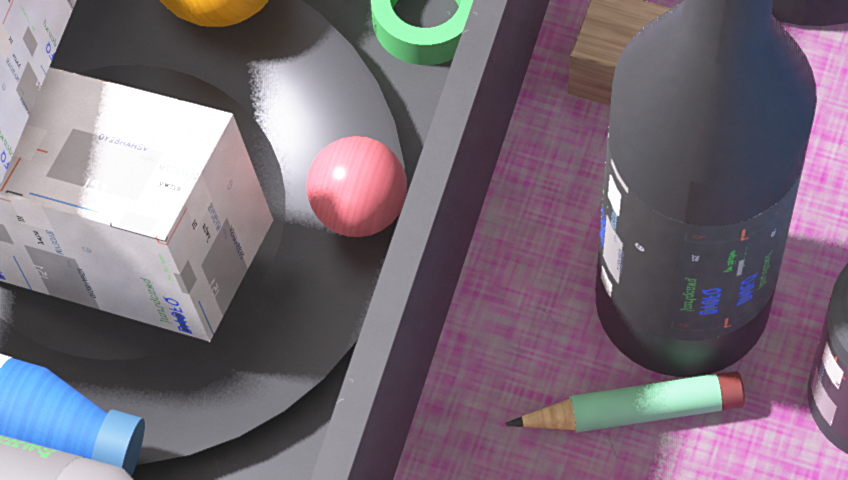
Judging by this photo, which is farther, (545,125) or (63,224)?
(545,125)

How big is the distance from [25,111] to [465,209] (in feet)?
0.619

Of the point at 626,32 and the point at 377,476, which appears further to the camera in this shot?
the point at 626,32

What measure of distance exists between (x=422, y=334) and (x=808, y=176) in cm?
20.1

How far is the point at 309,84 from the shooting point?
1.239m

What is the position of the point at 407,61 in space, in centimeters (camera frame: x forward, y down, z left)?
(125.5, -8.0, 0.7)

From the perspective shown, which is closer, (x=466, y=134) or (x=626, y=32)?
(x=466, y=134)

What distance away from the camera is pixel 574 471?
3.853 feet

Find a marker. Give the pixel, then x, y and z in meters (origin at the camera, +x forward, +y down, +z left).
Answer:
(640, 404), at (1.170, 0.069, -0.091)

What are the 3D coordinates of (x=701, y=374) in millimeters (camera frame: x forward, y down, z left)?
(1190, 57, -118)

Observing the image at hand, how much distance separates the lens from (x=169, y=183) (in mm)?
1115

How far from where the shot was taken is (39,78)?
114.0 centimetres

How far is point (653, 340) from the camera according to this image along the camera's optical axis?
3.818 ft

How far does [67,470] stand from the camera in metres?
1.069

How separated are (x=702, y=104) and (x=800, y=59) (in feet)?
0.163

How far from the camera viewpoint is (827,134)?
123.9 centimetres

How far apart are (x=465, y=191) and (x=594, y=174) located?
93mm

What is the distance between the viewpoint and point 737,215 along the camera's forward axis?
1.050 metres
